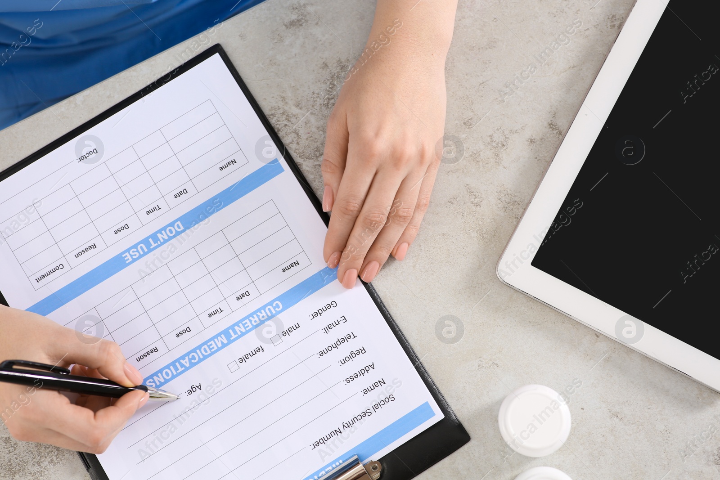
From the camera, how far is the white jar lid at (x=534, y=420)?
Approximately 33.2 centimeters.
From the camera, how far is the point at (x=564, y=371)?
Approximately 36.1 centimeters.
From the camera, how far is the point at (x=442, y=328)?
Approximately 36.5 centimeters.
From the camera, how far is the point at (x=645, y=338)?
Approximately 34.8 centimeters.
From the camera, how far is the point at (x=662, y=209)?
Approximately 34.7 centimeters.
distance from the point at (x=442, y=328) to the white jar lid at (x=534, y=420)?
It comes to 8.4 centimeters.
